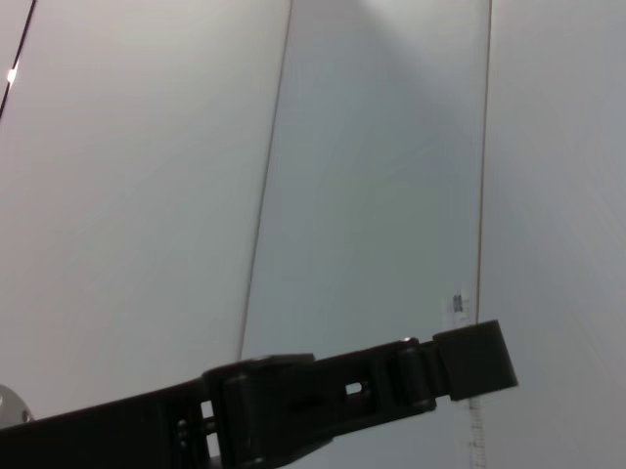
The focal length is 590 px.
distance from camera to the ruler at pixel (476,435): 52.3cm.
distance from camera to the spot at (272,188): 91.9cm.
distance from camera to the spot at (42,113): 73.2cm.
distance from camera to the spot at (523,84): 59.6cm.
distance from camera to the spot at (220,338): 85.1cm.
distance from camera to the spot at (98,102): 77.8cm.
